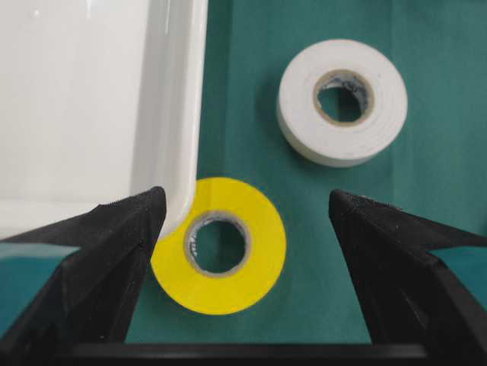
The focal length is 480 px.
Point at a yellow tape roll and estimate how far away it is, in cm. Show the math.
Position in the image: (222, 198)
Opposite edges: (187, 307), (261, 193)
Size in the image = √((261 - 187)² + (307 - 193)²) = 136 px
Actual size ≈ 7.3 cm
Depth = focal length · actual size / size in the image = 480 · 7.3 / 136 = 25.8 cm
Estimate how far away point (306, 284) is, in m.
0.28
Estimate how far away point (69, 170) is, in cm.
28.4
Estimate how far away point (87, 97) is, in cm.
29.5
